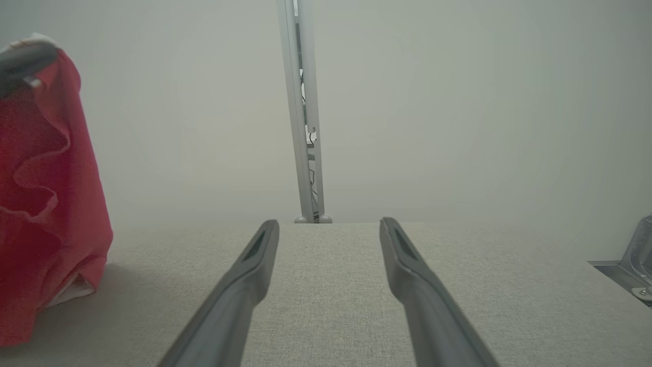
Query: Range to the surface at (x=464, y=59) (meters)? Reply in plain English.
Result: The surface at (x=464, y=59) appears at a camera distance of 0.567 m.
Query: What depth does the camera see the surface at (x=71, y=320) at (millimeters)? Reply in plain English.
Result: The distance from the camera to the surface at (x=71, y=320) is 256 mm.
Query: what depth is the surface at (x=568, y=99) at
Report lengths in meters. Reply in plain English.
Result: In this image, the depth of the surface at (x=568, y=99) is roughly 0.570 m.
